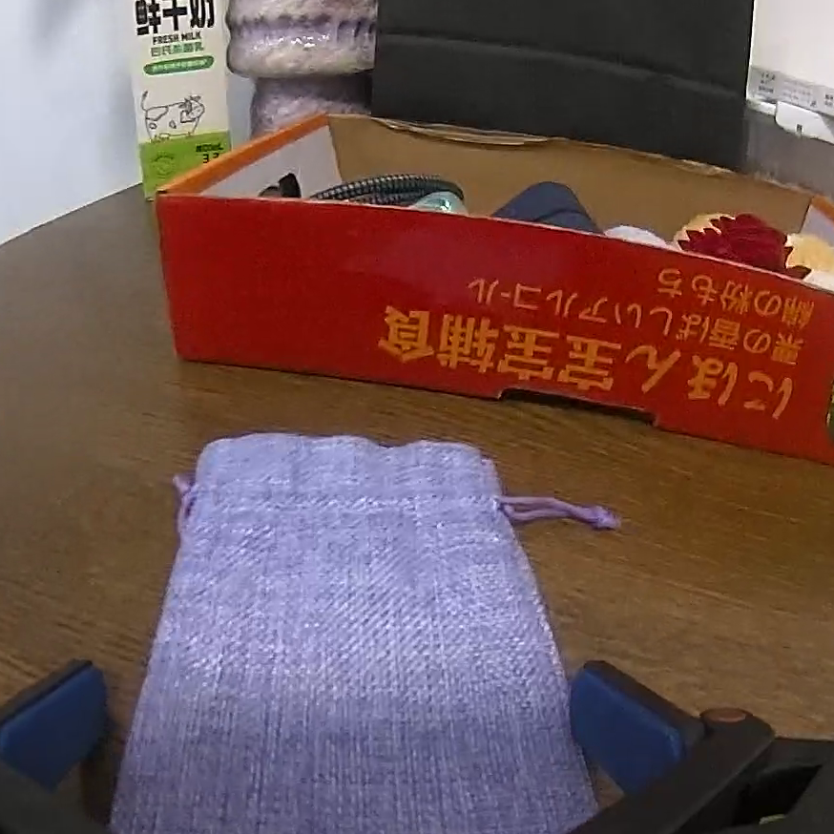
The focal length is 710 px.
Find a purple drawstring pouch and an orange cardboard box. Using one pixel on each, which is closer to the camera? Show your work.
Purple drawstring pouch: pixel (341, 635), depth ≈ 16.1 cm
Orange cardboard box: pixel (531, 330), depth ≈ 23.3 cm
Comparison: 16.1 < 23.3
Closer to the camera: purple drawstring pouch
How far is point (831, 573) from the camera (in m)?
0.185
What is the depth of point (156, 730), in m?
0.142
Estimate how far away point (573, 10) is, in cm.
35.5
